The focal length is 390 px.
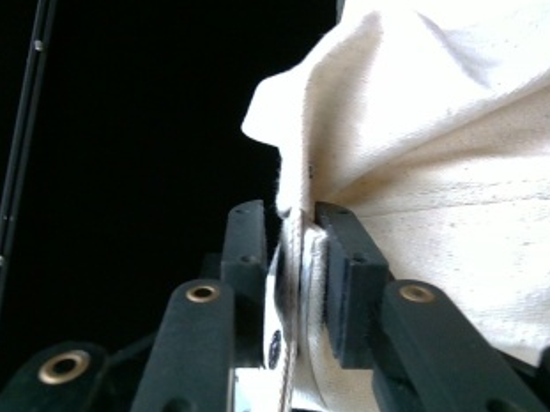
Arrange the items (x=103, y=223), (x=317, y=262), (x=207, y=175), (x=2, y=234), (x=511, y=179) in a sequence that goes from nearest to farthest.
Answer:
1. (x=317, y=262)
2. (x=511, y=179)
3. (x=2, y=234)
4. (x=103, y=223)
5. (x=207, y=175)

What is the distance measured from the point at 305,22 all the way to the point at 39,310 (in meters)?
1.16

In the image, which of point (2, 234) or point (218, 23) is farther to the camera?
point (218, 23)

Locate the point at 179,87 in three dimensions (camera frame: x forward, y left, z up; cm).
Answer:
(107.6, 27.1, 33.6)

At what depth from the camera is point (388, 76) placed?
0.324 ft

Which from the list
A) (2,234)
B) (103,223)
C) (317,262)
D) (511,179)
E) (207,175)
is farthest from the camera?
(207,175)

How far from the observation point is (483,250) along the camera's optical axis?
0.12 m

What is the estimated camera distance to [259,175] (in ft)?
4.09

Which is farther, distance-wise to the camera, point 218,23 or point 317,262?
point 218,23

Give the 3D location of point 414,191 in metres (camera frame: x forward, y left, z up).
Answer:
(0.121, -0.043, 0.004)

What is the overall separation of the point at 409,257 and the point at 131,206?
1.04m

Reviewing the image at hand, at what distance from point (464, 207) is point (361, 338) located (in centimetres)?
6.6

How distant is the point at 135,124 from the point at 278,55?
49.7 centimetres

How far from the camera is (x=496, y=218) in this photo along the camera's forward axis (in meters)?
0.12

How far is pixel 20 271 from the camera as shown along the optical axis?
0.95m

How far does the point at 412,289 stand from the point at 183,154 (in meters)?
1.10

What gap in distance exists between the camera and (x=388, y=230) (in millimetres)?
128

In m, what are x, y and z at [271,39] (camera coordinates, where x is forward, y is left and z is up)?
(1.190, 0.012, 0.514)

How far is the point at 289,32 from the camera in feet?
3.99

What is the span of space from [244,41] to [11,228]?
82.1 centimetres

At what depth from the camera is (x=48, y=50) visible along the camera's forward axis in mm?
904

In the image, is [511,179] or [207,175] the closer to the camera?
[511,179]

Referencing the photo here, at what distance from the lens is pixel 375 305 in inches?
2.92
